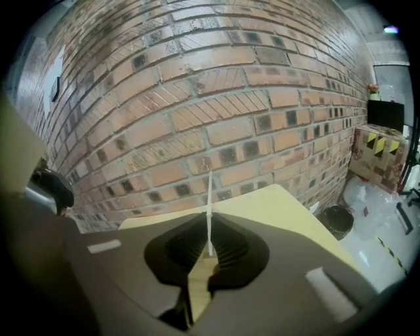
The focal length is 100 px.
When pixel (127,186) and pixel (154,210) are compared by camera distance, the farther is pixel (154,210).
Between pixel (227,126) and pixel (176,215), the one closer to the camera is pixel (227,126).
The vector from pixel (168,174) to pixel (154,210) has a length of 16.6cm.
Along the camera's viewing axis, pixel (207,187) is 28.3cm out.
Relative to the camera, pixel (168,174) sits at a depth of 25.8cm.
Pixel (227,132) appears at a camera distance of 23.0cm.
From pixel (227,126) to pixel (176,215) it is 30.9cm.
